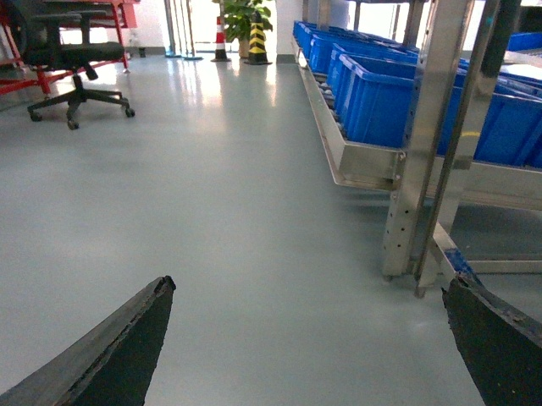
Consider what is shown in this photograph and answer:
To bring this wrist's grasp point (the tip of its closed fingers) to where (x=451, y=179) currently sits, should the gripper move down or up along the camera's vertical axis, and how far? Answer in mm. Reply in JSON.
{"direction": "up", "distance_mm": 87}

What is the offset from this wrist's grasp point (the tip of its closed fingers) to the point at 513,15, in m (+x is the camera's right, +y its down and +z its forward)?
(0.369, -0.334, 0.436)

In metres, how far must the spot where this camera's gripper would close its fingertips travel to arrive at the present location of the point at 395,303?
0.845

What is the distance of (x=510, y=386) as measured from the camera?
7.5 cm

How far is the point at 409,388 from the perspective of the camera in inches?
26.32

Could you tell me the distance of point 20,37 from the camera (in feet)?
6.460

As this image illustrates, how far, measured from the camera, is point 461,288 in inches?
3.55

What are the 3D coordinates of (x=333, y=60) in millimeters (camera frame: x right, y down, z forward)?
(217, -571, 1282)

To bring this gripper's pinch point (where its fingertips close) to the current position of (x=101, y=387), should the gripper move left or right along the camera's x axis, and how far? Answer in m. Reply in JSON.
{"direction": "left", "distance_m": 0.046}

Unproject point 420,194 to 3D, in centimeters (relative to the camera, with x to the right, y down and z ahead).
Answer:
(32.7, -3.7, 76.6)

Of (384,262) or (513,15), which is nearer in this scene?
(513,15)

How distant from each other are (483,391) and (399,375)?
0.706m

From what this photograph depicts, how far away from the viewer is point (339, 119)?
96.9 centimetres

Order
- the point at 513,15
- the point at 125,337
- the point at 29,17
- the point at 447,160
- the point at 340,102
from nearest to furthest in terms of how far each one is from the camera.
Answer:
the point at 125,337 → the point at 513,15 → the point at 447,160 → the point at 340,102 → the point at 29,17

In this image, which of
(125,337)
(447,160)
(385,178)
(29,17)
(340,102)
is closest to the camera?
(125,337)

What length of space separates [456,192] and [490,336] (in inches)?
28.10

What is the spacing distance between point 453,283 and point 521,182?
0.925 m

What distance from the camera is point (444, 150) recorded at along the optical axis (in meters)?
0.834

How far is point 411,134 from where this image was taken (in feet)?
2.309

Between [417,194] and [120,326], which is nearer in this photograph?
[120,326]

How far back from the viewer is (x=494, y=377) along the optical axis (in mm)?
80

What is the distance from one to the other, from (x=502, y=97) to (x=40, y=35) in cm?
236.7

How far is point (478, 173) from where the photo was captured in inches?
32.26

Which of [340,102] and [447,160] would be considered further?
[340,102]

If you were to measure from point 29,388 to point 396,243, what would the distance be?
85.2 cm

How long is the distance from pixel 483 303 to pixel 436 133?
699 mm

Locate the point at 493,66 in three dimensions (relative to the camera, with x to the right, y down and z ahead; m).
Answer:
(0.372, -0.248, 0.577)
